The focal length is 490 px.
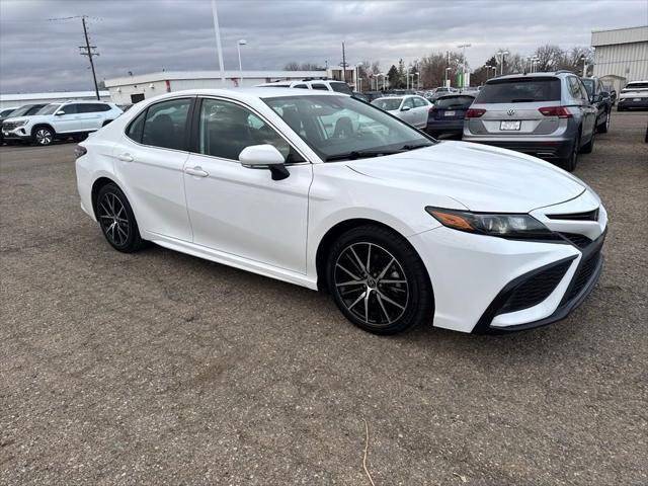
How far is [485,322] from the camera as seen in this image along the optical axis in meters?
2.78

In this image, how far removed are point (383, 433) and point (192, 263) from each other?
295 centimetres

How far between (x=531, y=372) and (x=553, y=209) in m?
0.96

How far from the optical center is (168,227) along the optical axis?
4.41 m

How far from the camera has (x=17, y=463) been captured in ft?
7.55

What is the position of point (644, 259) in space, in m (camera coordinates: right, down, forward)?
(2.87, 0.15, 4.40)

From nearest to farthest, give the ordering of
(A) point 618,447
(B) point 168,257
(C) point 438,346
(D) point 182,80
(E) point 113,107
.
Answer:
1. (A) point 618,447
2. (C) point 438,346
3. (B) point 168,257
4. (E) point 113,107
5. (D) point 182,80

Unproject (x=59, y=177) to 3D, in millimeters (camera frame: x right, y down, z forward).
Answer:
(-5942, -1466, 11039)

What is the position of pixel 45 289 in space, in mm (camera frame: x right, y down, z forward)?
(-2465, 407, 4348)

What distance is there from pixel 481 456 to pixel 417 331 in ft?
3.79

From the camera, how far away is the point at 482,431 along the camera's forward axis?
2.40m

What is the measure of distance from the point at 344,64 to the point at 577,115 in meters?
74.3

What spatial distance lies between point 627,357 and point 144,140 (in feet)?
13.6

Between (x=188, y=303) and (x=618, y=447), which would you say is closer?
(x=618, y=447)

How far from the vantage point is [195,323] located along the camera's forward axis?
3576 mm

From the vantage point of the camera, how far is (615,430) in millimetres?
2369

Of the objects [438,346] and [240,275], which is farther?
[240,275]

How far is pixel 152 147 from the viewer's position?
4.42 metres

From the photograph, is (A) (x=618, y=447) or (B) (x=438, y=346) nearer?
(A) (x=618, y=447)

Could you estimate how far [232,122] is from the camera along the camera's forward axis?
3.85m

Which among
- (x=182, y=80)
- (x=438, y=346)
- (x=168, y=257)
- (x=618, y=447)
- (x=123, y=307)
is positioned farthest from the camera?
(x=182, y=80)

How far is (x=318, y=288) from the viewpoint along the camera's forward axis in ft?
11.5

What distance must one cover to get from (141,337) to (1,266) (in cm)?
259
